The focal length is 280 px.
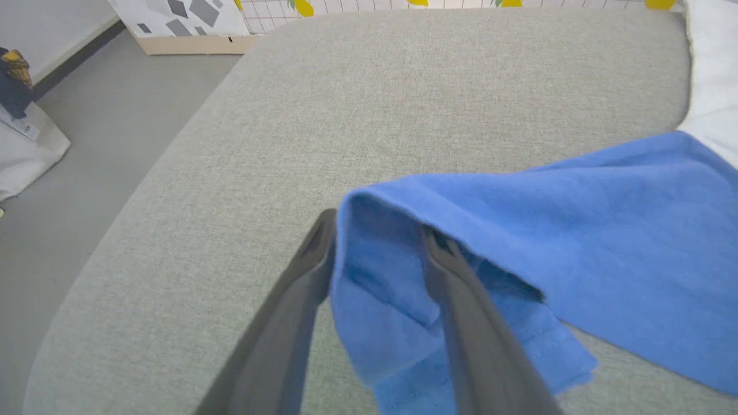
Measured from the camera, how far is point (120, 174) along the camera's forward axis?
0.789 m

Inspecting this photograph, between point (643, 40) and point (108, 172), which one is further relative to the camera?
point (108, 172)

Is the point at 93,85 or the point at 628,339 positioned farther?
the point at 93,85

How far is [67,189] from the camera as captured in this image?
0.778 meters

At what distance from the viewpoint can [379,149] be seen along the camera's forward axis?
0.657 ft

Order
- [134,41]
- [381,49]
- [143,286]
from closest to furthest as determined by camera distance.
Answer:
[143,286] < [381,49] < [134,41]

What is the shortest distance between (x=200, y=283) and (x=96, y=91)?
1.393 m

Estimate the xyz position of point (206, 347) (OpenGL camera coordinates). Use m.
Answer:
(-0.087, -0.081, -0.151)

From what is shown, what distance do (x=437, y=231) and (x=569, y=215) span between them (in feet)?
0.286

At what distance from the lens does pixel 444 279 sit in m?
0.077

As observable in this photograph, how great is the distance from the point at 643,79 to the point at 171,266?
1.191ft

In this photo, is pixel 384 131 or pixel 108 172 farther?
pixel 108 172

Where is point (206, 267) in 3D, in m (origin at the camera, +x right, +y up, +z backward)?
(-0.101, -0.043, -0.175)

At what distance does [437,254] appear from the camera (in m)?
0.086

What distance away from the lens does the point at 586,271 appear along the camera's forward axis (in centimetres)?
13.7

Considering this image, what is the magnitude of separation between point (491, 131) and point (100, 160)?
3.631 feet

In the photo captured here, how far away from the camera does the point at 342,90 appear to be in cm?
24.7

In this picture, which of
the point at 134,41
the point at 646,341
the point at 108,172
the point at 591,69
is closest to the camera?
the point at 646,341

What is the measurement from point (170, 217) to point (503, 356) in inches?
8.94

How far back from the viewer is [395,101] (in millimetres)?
225

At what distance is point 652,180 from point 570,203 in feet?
0.166

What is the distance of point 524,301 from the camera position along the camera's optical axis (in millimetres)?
124

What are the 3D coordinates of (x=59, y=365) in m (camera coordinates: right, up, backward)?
(-0.195, -0.106, -0.165)
